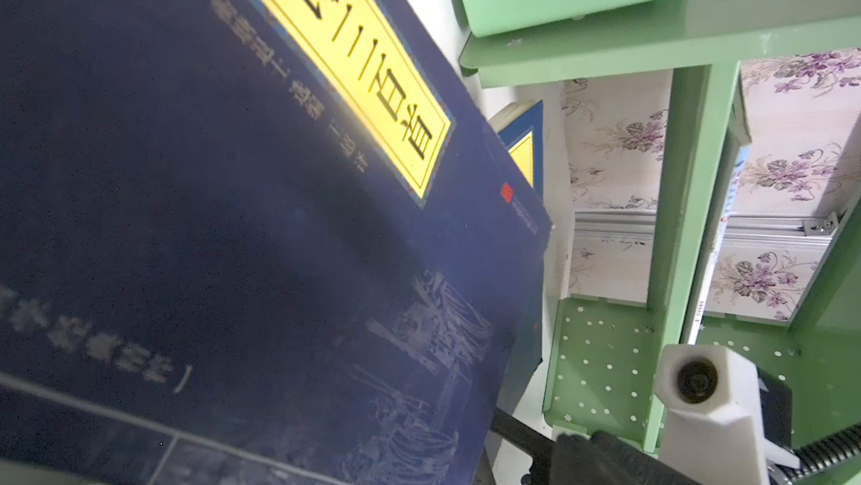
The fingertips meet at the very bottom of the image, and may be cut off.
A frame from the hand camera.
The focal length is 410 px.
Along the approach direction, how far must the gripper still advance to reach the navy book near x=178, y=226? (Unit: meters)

0.006 meters

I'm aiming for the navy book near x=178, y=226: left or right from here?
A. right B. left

B

